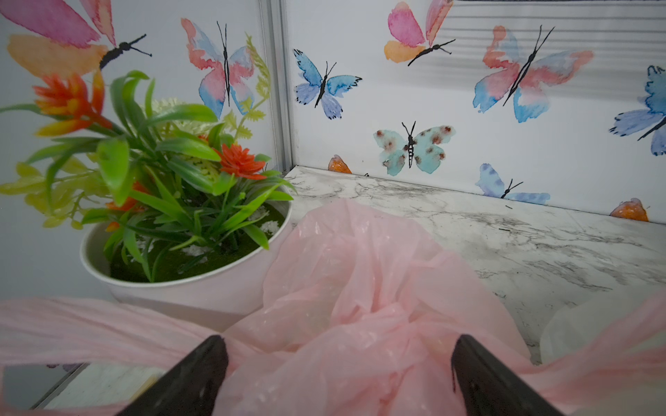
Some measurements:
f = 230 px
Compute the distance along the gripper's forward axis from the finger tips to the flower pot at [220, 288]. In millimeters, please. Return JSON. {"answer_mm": 39}
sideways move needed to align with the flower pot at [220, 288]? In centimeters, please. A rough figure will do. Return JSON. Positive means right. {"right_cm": -7}
